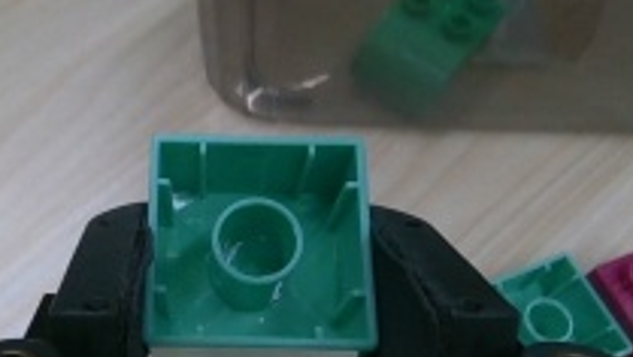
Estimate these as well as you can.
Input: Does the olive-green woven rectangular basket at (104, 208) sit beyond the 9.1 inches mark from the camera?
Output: The camera can't see the olive-green woven rectangular basket from here.
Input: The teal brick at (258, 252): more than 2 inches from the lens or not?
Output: yes
